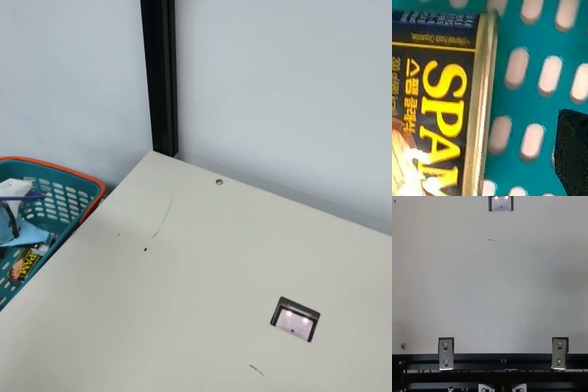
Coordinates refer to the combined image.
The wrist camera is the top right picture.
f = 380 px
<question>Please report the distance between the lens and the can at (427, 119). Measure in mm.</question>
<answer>about 158 mm</answer>
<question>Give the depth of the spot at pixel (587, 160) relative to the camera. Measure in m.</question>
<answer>about 0.106 m</answer>
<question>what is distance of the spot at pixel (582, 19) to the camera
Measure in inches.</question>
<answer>about 8.1 in</answer>
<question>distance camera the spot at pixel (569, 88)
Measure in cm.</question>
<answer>about 21.2 cm</answer>
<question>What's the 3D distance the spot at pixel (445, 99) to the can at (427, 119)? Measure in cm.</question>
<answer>about 1.1 cm</answer>
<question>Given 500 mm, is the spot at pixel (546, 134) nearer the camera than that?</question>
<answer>yes</answer>
